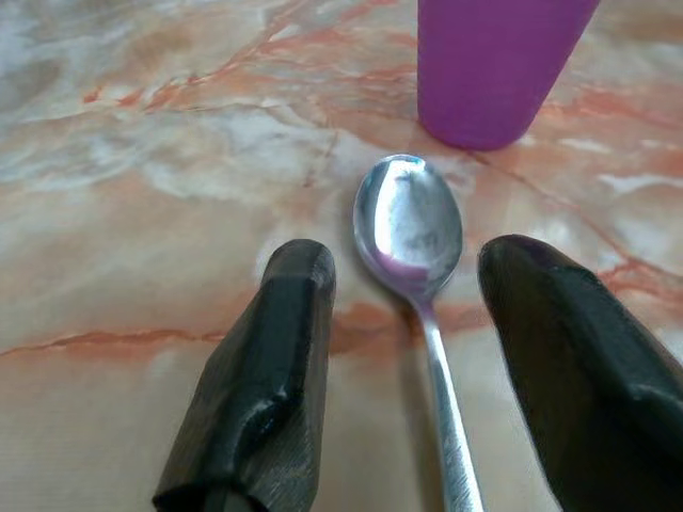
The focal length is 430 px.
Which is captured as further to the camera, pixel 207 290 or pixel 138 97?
pixel 138 97

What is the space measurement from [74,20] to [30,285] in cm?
21.1

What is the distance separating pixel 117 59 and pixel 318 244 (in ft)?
0.71

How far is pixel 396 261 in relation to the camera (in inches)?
5.81

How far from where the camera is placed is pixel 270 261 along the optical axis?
0.302ft

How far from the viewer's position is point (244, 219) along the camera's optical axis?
17.0cm

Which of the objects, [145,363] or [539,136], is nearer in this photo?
[145,363]

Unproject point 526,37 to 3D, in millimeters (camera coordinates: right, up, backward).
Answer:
(61, 72, -143)

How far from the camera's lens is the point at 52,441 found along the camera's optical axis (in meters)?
0.12

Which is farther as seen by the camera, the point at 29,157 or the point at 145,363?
the point at 29,157

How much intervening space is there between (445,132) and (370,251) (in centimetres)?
7.4

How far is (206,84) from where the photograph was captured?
0.737 ft

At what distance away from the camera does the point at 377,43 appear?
25.1cm

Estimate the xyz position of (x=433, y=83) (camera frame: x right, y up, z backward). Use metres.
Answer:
(0.037, 0.068, -0.173)

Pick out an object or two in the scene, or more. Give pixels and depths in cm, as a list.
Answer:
- metal spoon [411, 229]: 15.4 cm

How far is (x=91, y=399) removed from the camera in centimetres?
12.6

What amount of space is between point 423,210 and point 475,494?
92mm

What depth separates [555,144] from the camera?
0.19 m
